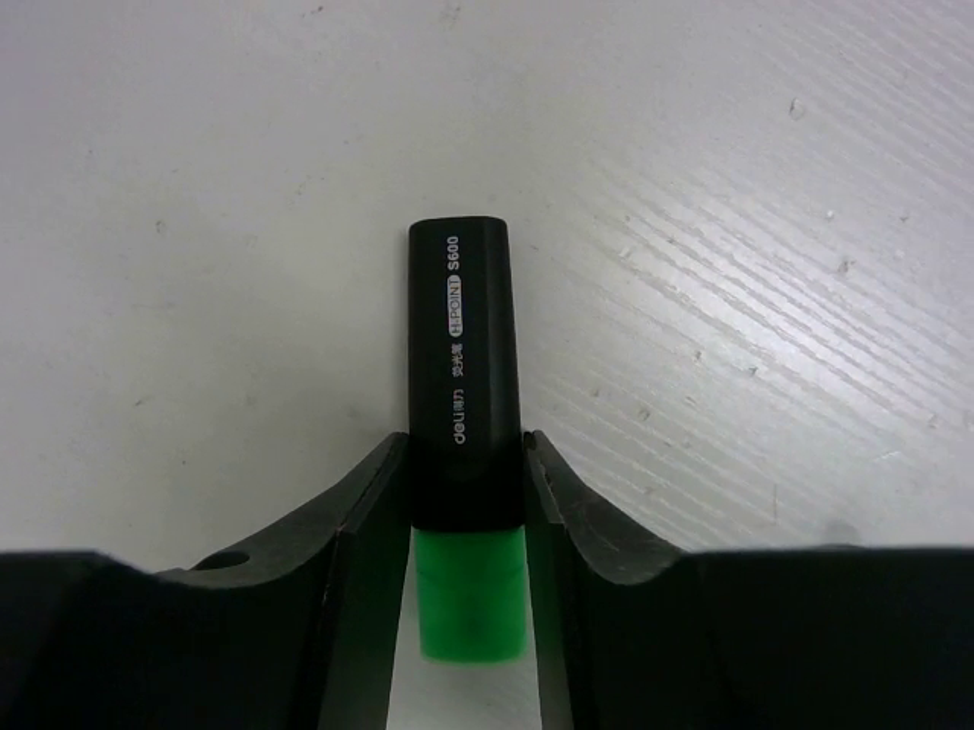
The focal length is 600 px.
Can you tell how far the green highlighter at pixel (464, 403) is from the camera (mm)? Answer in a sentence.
In camera coordinates, the green highlighter at pixel (464, 403) has a depth of 140 millimeters.
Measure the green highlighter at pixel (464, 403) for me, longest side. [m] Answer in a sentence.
Judging from the image, the green highlighter at pixel (464, 403) is about 0.104 meters long.
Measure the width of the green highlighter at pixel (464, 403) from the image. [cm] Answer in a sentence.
The estimated width of the green highlighter at pixel (464, 403) is 2.6 centimeters.
